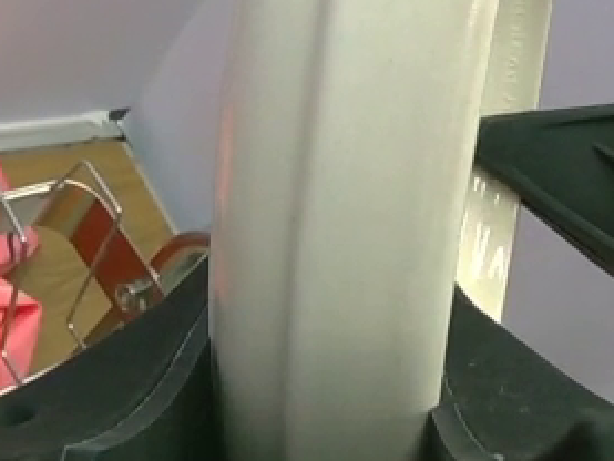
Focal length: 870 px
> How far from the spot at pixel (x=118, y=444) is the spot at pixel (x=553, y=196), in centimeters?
19.0 centimeters
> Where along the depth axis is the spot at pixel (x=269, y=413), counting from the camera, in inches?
3.4 inches
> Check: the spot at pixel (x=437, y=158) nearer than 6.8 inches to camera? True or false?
true
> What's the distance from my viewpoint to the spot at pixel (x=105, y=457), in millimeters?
66 millimeters
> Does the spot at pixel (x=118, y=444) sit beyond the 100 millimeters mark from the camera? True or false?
false
